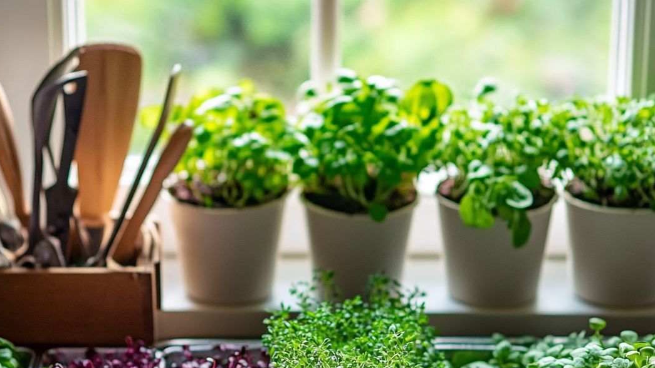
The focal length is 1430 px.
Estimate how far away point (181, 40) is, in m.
1.609
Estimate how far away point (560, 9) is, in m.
1.599
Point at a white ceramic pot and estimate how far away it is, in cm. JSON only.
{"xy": [620, 253], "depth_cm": 144.4}
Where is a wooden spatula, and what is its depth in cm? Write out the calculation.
Position in the image: (106, 127)
Edges: (93, 243), (115, 44)
Span in the image = √((115 - 93)² + (243 - 44)²) = 200 px
True span ≈ 20.1 cm
Distance = focal length · true span / span in the image = 1430 · 20.1 / 200 = 143.7 cm
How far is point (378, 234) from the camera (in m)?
1.441
